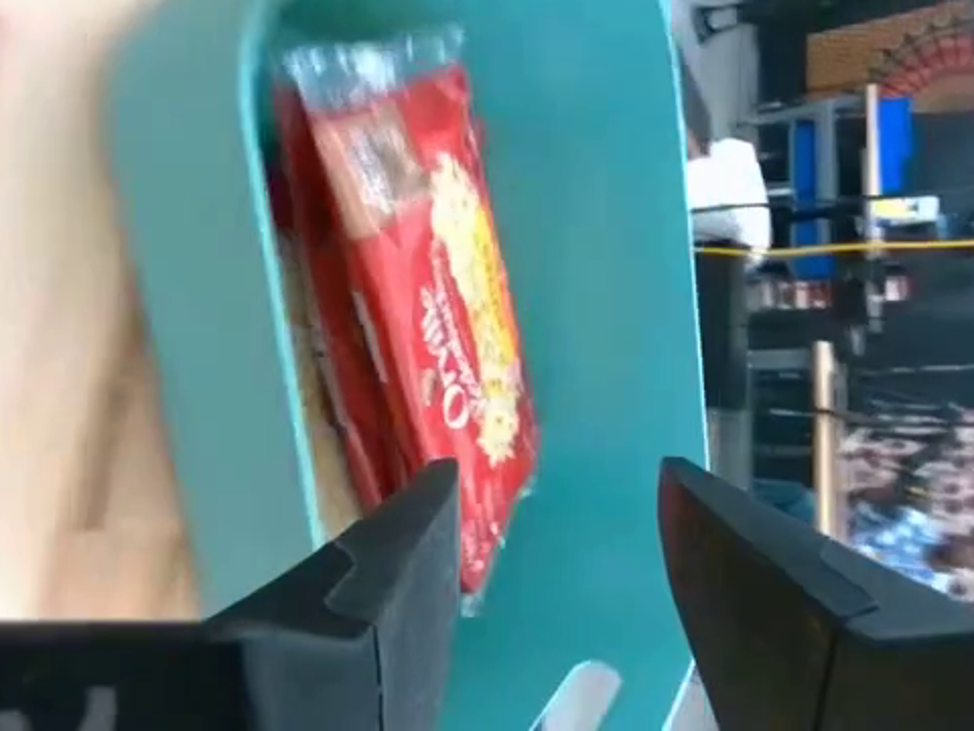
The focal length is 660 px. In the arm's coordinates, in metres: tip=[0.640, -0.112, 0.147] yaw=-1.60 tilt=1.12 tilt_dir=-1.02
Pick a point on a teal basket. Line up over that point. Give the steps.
Teal basket: pixel (571, 59)
Where the gripper would land: (95, 477)
Error right in the picture ≈ 0.106 m
Error up in the picture ≈ 0.156 m
Picture right, in the arm's axes = (cos(yaw), sin(yaw)) = (cos(-1.60), sin(-1.60)) = (-0.029, -1.000)
Picture up, in the arm's axes = (-sin(yaw), cos(yaw)) = (1.000, -0.029)
Move = error right × picture right + error up × picture up = 0.106 × (-0.029, -1.000) + 0.156 × (1.000, -0.029) = (0.153, -0.111) m
New position = tip + move = (0.640, -0.112) + (0.153, -0.111) = (0.793, -0.223) m
Length of the move = √(0.153² + (-0.111)²) = 0.189 m
Lined up already (within 0.02 m)? 0.189 ≥ 0.02, so no
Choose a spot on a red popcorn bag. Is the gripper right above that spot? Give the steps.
Red popcorn bag: pixel (384, 90)
Where the gripper would land: (95, 477)
Error right in the picture ≈ 0.023 m
Error up in the picture ≈ 0.104 m
Picture right, in the arm's axes = (cos(yaw), sin(yaw)) = (cos(-1.60), sin(-1.60)) = (-0.029, -1.000)
Picture up, in the arm's axes = (-sin(yaw), cos(yaw)) = (1.000, -0.029)
Move = error right × picture right + error up × picture up = 0.023 × (-0.029, -1.000) + 0.104 × (1.000, -0.029) = (0.103, -0.026) m
New position = tip + move = (0.640, -0.112) + (0.103, -0.026) = (0.743, -0.138) m
Length of the move = √(0.103² + (-0.026)²) = 0.106 m
Lined up (within 0.02 m)? 0.106 ≥ 0.02, so no
